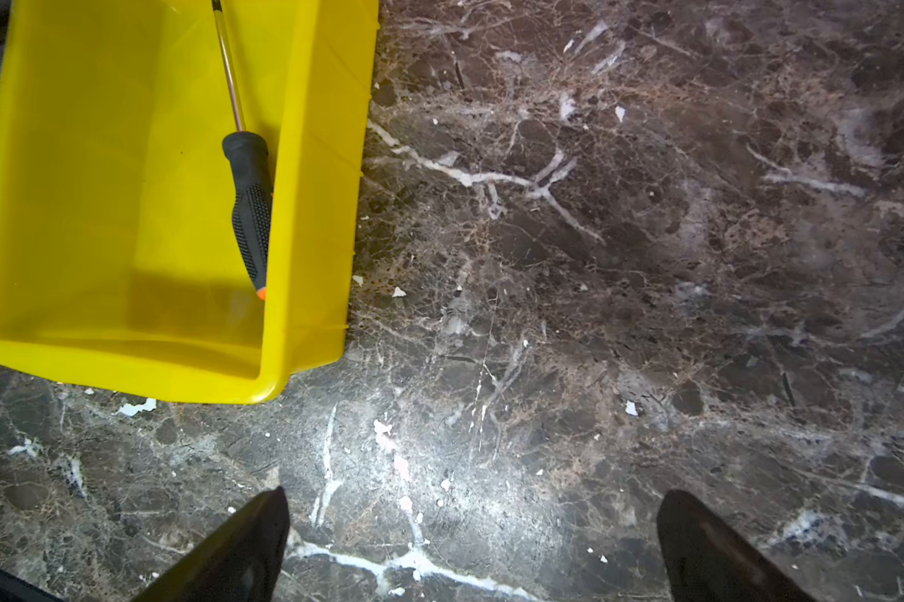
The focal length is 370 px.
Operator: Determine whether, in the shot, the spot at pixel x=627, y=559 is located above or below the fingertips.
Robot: below
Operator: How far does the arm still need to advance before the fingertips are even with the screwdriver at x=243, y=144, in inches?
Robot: ~7.1 in
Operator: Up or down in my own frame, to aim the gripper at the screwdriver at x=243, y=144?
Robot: up
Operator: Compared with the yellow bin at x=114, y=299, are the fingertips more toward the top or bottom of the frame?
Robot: bottom
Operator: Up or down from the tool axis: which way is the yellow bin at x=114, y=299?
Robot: down
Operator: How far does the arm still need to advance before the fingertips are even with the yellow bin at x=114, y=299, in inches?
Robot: ~6.4 in
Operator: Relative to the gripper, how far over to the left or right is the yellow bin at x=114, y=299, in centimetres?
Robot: left: 23.6 cm
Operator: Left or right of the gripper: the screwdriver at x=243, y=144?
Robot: left
